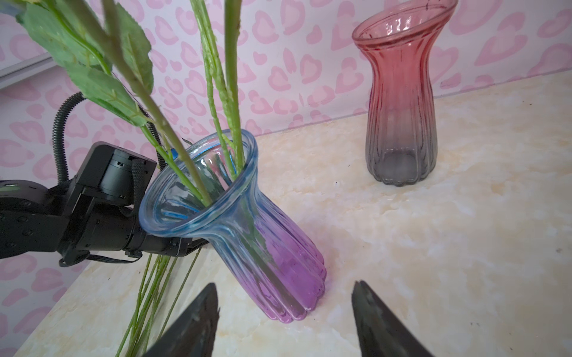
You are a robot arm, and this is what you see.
Turn the picture a full 360 degrees. Is the purple vase seen at column 269, row 253 now to the right or left of the green stem seen at column 171, row 305? right
Towing the purple vase seen at column 269, row 253 and the green stem seen at column 171, row 305 away from the lens together, is the purple vase seen at column 269, row 253 the trailing one? yes
To stop the red vase seen at column 394, row 37 from being pushed sideways into the purple vase seen at column 269, row 253, which side of the red vase seen at column 394, row 37 should a stopper go on, right or left, as the camera sees it? left
If someone said the purple vase seen at column 269, row 253 is farther from the camera than the green stem seen at column 171, row 305, would they be right or wrong? wrong
To crop away whatever lies beyond the red vase seen at column 394, row 37, on the side opposite the green stem seen at column 171, row 305, which edge of the image would you trim, right or left? right
